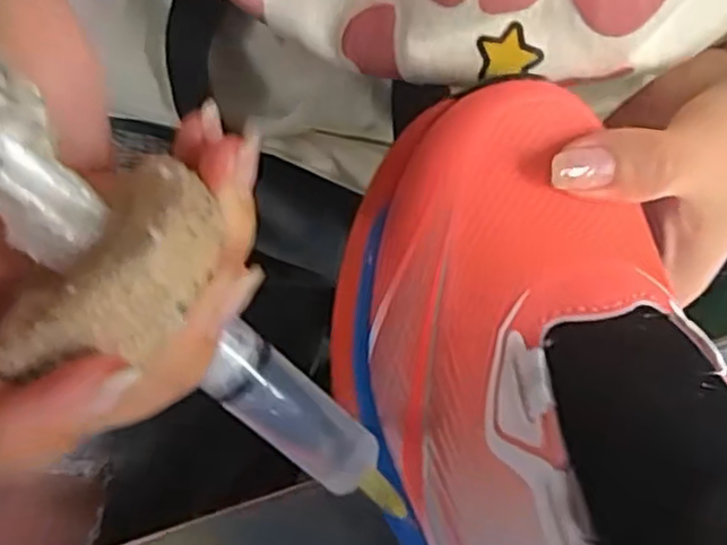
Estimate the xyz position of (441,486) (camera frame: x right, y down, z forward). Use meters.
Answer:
(0.021, 0.054, 0.189)

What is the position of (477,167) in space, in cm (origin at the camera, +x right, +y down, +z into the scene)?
(3.2, -2.8, 20.2)

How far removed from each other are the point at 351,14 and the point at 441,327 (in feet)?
0.350

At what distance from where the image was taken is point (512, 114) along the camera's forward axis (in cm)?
20.4

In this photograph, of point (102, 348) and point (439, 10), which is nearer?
point (102, 348)

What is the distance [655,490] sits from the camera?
15.6 centimetres

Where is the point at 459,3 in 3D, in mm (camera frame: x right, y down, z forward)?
(28, -76, 212)

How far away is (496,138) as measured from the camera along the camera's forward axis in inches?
8.00

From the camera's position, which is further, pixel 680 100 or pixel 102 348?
pixel 680 100

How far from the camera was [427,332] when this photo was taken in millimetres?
196

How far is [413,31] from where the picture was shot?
0.225m

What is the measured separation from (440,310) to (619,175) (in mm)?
60

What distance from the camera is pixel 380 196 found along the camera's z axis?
0.720 feet

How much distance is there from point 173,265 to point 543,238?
0.100 m

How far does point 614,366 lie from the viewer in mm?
174

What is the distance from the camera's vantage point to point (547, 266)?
19.0cm

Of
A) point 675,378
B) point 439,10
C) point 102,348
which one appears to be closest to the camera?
point 102,348

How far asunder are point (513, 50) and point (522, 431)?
117mm

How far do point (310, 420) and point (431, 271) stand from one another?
0.170 feet

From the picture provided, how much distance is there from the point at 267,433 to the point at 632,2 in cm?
15.6

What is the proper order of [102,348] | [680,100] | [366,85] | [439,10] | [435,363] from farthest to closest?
[366,85] > [680,100] > [439,10] > [435,363] > [102,348]

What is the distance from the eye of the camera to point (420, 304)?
198 millimetres

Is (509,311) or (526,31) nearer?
(509,311)
